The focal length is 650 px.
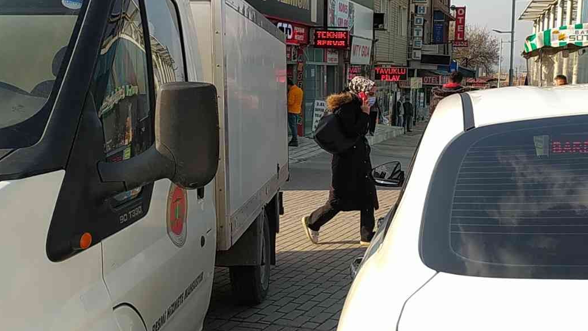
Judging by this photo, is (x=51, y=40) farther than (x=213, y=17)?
No

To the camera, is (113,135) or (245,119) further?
(245,119)

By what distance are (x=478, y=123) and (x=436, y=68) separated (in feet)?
137

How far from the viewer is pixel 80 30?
2248 mm

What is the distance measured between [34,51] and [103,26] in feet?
0.77

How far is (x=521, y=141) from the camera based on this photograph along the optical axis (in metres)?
1.97

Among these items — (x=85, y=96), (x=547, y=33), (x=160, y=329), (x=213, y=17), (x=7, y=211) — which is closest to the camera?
(x=7, y=211)

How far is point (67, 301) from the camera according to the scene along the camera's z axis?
196 centimetres

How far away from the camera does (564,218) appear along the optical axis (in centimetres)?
171

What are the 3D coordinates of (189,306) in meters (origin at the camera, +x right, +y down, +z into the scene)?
(-0.50, 0.68, 3.22)

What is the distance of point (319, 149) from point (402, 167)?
9.52 feet

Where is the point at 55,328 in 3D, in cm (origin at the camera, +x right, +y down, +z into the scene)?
(-66, 45, 188)

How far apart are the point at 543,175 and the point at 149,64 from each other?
5.56ft

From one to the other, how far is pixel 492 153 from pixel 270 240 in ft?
12.8

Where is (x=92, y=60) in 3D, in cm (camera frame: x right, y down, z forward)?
(-66, -35, 219)

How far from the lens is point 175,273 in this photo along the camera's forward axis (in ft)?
9.61

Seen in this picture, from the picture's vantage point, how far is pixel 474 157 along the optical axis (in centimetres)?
194

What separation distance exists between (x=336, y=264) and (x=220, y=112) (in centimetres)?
313

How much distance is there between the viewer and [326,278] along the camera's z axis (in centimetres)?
609

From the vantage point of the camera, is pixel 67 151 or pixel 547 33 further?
pixel 547 33

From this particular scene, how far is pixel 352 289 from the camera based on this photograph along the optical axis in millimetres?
1939

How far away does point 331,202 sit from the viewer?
7018 mm

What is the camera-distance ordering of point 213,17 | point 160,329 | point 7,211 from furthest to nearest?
1. point 213,17
2. point 160,329
3. point 7,211
